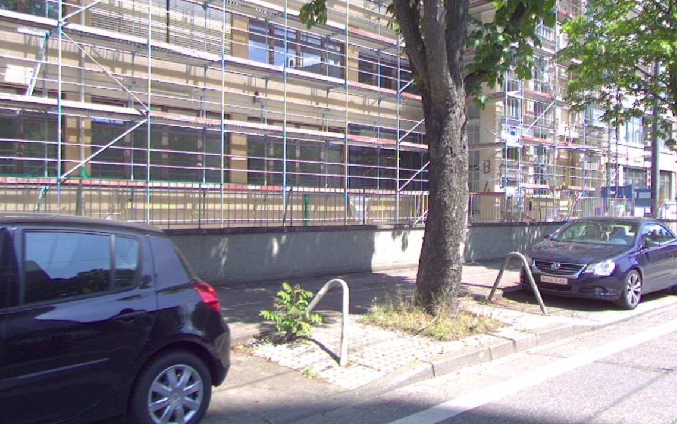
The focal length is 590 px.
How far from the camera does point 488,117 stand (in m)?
27.0

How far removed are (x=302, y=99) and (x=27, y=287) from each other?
66.3 ft

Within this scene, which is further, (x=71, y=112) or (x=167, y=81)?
(x=167, y=81)

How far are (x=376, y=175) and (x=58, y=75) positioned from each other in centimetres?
1388

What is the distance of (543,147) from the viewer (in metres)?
28.6

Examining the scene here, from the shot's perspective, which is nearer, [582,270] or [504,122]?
[582,270]

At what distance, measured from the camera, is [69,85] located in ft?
54.5

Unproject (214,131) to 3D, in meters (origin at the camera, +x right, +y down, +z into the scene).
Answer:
(-4.75, -2.93, 22.15)

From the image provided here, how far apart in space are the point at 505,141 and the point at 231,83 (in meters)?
11.5

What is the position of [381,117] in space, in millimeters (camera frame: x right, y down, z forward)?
(1845, -4042, 26245)

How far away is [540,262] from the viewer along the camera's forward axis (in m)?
10.0

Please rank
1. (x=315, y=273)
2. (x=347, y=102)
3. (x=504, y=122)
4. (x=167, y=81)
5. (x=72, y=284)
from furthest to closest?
1. (x=504, y=122)
2. (x=347, y=102)
3. (x=167, y=81)
4. (x=315, y=273)
5. (x=72, y=284)

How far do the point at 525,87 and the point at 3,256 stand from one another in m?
25.3

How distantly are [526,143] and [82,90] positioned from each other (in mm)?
20301

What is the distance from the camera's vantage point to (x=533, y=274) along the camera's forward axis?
29.3ft

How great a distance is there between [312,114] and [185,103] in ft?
18.9

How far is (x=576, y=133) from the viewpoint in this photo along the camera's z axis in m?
32.5

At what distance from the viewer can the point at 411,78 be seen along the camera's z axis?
25.8 ft

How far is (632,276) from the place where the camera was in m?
9.65

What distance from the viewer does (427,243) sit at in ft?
24.5

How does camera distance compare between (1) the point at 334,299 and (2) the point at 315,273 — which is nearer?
(1) the point at 334,299

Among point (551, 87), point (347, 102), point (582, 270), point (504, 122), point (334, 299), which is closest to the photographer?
point (334, 299)

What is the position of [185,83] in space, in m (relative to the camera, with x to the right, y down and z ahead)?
(-5.11, -4.14, 19.33)
